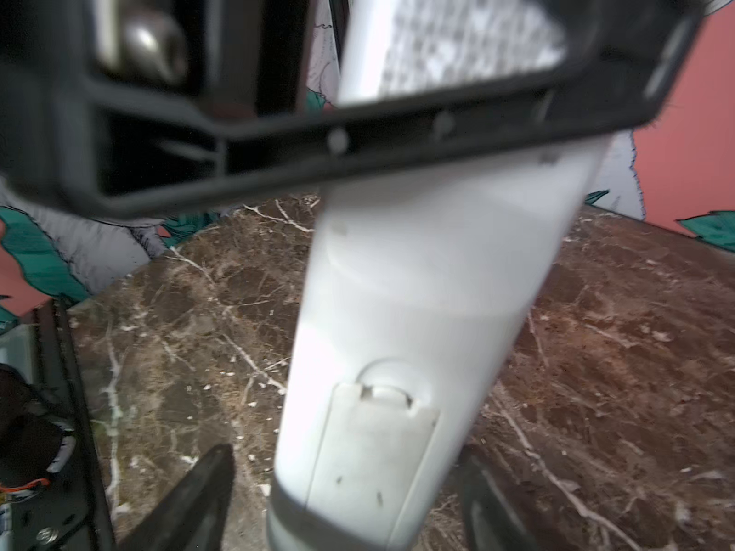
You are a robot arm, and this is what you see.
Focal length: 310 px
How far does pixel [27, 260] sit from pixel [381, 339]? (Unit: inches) 27.8 inches
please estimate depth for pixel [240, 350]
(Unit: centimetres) 40.2 centimetres
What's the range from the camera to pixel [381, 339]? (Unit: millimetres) 67 millimetres
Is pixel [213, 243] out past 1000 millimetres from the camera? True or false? false
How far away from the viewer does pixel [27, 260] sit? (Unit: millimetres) 474 millimetres
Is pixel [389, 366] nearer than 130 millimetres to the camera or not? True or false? true
